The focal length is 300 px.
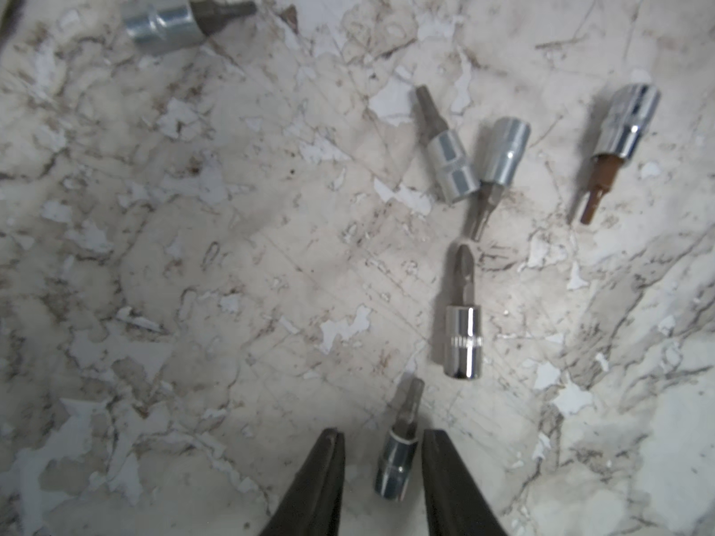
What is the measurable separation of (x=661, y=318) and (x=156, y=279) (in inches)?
6.45

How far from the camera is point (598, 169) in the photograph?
8.5 cm

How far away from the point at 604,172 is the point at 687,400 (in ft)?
0.26

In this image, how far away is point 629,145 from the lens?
0.08 metres

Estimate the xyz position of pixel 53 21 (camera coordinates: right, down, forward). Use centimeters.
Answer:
(-8.8, -6.7, 9.7)

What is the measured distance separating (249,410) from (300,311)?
34mm

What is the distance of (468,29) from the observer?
91mm

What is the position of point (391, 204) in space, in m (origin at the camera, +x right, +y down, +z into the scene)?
(0.011, -0.018, 0.094)

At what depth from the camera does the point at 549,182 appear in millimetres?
92

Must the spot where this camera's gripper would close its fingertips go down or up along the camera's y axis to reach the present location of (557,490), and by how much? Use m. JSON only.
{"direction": "down", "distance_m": 0.019}

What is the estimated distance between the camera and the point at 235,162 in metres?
0.10

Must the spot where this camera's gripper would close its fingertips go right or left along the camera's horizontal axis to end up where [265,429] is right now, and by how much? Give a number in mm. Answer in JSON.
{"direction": "left", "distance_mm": 37}

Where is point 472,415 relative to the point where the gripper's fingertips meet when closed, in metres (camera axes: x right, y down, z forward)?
(0.030, -0.006, 0.002)

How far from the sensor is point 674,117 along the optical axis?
0.09 m

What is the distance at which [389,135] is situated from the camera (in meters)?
0.09

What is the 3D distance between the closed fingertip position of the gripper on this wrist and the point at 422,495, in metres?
0.02

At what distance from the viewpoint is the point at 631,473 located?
3.71 inches

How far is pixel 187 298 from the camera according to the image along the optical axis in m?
0.10

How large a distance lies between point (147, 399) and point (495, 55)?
0.15 m

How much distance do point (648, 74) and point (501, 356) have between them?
97 mm

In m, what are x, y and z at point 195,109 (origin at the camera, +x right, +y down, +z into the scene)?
(-0.048, -0.045, 0.096)

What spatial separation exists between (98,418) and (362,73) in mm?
131
